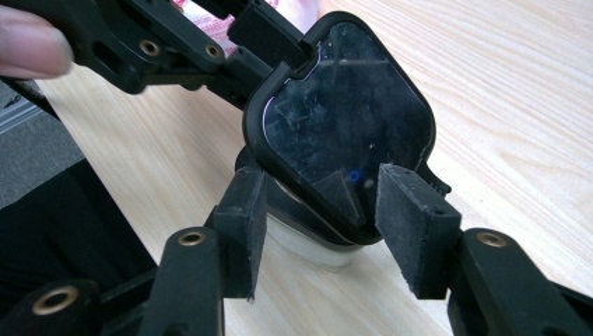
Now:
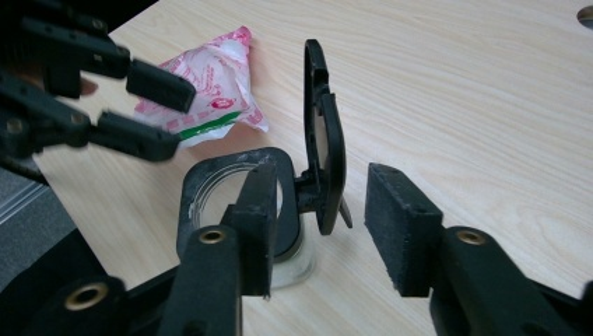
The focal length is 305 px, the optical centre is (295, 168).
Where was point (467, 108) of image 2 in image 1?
[553, 91]
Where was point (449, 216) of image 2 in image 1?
[533, 204]
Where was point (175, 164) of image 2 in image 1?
[212, 106]
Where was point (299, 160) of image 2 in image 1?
hidden
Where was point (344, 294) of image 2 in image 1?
hidden
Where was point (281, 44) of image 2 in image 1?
out of view
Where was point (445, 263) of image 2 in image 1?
on the gripper
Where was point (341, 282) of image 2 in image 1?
hidden
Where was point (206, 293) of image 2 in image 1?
on the gripper
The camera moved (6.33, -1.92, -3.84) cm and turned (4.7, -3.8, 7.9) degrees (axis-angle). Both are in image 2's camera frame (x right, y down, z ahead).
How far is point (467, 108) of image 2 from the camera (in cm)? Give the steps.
Same point in image 1: (553, 91)
Lens distortion: small
With the camera's turn undone = (553, 91) rotated by (-4.7, 3.8, -7.9) degrees = (571, 76)
Disparity in x = 571 − 467 = 104 px
Pixels from centre = 571 − 295 = 276 px
Depth = (focal length × move right − pixels from centre × move ahead) ÷ disparity = (305 × 6.33 − 276 × (-3.84)) ÷ 104 = (1930.65 − (-1059.84)) ÷ 104 = 2990.49 ÷ 104 = 28.8 cm
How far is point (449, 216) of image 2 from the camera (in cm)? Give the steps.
Same point in image 1: (533, 204)
Lens distortion: small
With the camera's turn undone = (533, 204) rotated by (-4.7, 3.8, -7.9) degrees = (574, 195)
Disparity in x = 574 − 449 = 125 px
Pixels from centre = 574 − 295 = 279 px
Depth = (focal length × move right − pixels from centre × move ahead) ÷ disparity = (305 × 6.33 − 279 × (-3.84)) ÷ 125 = (1930.65 − (-1071.36)) ÷ 125 = 3002.01 ÷ 125 = 24.0 cm
